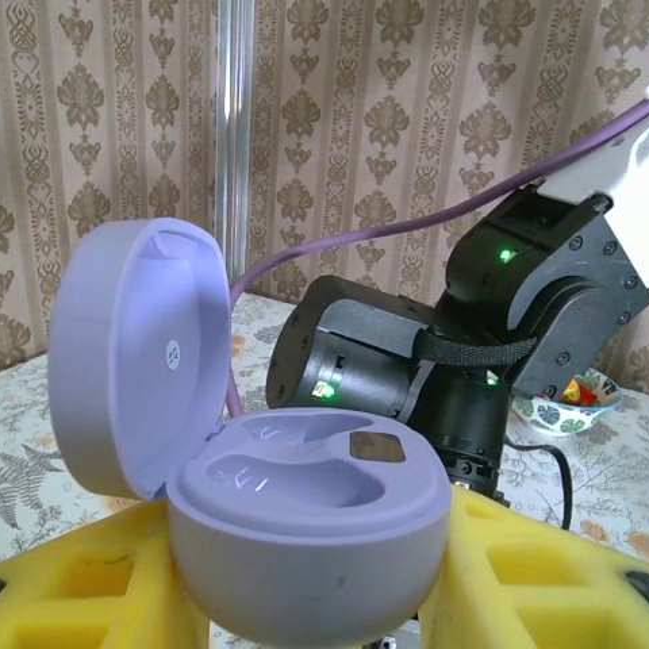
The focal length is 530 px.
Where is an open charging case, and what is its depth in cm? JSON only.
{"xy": [299, 521], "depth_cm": 5.7}
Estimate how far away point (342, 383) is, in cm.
23.3
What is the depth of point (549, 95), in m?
0.662
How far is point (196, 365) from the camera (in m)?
0.105
